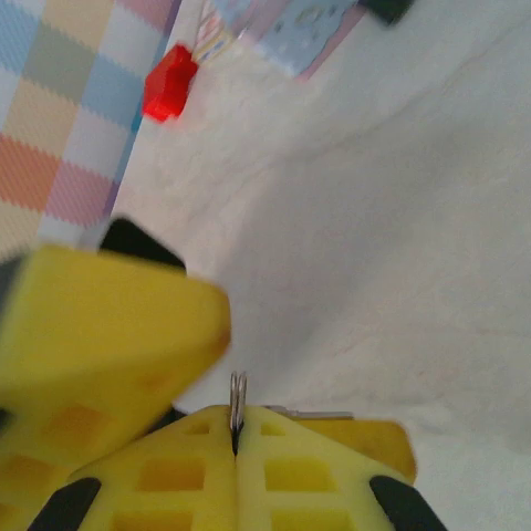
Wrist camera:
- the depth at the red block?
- The red block is at a depth of 20.7 in.
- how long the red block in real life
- The object referred to as the red block is roughly 3.8 in long.
